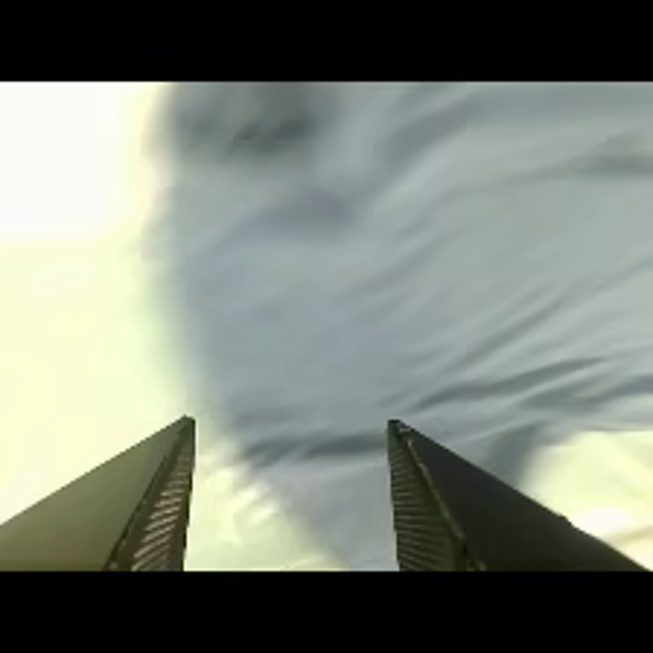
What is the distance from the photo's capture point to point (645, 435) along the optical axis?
47.3 centimetres

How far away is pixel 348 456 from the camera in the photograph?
36.3 cm

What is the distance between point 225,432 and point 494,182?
0.516ft

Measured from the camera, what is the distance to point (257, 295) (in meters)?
0.27

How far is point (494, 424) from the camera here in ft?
1.29

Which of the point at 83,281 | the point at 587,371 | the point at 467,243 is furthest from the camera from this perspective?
the point at 587,371

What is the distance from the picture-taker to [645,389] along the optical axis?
1.415 ft

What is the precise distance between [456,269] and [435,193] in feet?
0.14

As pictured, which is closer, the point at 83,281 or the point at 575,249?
the point at 83,281

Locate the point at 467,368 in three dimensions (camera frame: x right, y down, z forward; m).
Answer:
(0.082, 0.016, 0.351)

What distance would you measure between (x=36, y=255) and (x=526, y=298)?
0.720 ft

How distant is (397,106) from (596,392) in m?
0.25

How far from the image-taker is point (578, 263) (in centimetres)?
33.0

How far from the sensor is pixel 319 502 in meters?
0.38

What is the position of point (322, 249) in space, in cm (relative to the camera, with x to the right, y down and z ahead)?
(0.7, -3.4, 26.8)

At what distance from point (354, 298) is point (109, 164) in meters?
0.12

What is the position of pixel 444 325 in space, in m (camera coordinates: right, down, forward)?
(0.065, -0.006, 0.323)

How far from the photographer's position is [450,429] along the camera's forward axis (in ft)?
1.25

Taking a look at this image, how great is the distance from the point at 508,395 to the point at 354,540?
13.0 centimetres

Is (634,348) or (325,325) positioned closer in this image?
(325,325)

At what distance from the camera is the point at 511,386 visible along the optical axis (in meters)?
0.38

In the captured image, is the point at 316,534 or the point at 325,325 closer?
the point at 325,325

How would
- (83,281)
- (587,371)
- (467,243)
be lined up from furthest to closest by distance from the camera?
(587,371), (467,243), (83,281)
